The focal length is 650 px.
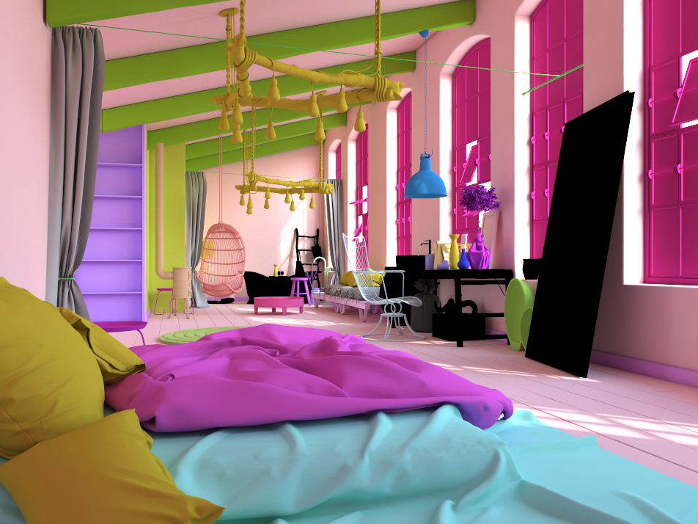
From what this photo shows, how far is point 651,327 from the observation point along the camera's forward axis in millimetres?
5006

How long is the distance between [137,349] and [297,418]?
4.83ft

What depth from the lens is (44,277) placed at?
16.0 feet

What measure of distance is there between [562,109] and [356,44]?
256 centimetres

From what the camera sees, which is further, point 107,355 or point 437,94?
point 437,94

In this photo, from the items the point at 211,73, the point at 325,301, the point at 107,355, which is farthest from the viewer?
the point at 325,301

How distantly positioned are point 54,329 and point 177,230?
9750 mm

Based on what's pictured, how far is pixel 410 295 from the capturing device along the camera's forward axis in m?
9.06

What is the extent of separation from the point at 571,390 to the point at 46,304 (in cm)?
338

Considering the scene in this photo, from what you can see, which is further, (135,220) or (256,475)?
(135,220)

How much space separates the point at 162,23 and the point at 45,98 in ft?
5.73

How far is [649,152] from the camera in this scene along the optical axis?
5.33m

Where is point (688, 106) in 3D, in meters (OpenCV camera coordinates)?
(2.56, -1.17, 4.86)

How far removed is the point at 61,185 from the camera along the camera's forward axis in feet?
16.7

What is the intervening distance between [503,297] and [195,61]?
4263 millimetres

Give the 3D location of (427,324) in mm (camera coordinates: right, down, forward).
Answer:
(1001, 796, 8237)

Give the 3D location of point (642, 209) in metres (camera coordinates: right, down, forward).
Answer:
(2.44, -0.44, 5.37)

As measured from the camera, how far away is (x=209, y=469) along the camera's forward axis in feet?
7.14

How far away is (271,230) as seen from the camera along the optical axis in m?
15.6

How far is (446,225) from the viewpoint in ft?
29.7

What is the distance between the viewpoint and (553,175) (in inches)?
264

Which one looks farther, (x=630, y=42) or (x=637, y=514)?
(x=630, y=42)

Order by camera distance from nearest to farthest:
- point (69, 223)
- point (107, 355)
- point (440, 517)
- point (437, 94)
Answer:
point (440, 517) → point (107, 355) → point (69, 223) → point (437, 94)
